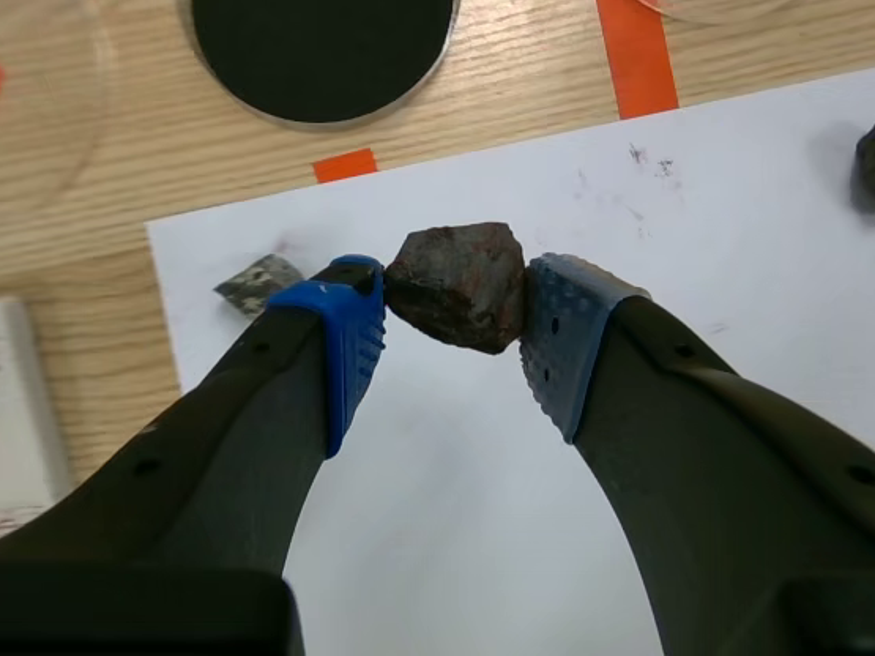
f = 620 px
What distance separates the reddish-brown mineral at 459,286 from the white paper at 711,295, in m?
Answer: 0.117 meters
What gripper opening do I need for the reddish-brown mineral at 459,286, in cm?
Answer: 3.2 centimeters
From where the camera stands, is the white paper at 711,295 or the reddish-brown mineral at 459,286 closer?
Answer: The reddish-brown mineral
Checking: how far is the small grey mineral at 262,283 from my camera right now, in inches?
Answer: 7.1 inches
